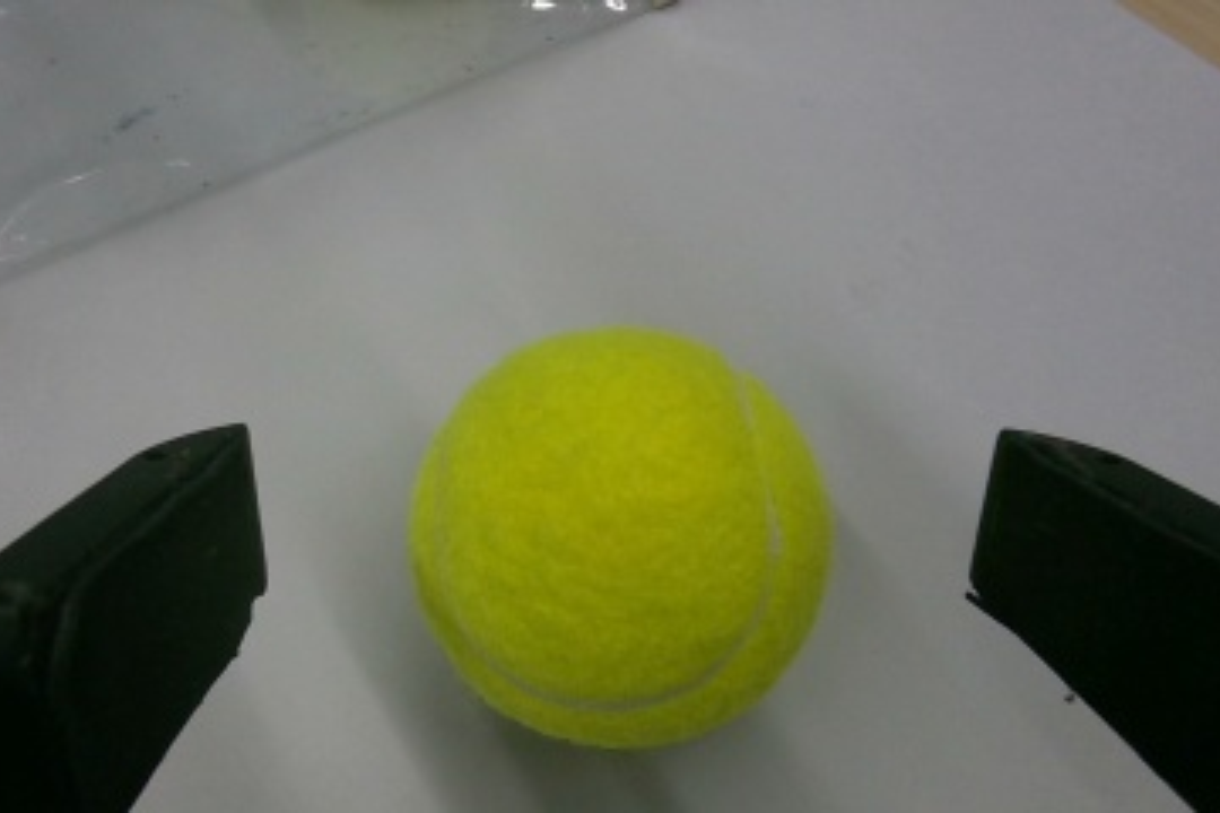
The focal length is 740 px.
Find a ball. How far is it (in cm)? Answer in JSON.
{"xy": [618, 530], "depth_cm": 9.0}
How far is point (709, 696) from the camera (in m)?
0.097
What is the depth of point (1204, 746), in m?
0.065
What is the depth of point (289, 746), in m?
0.137
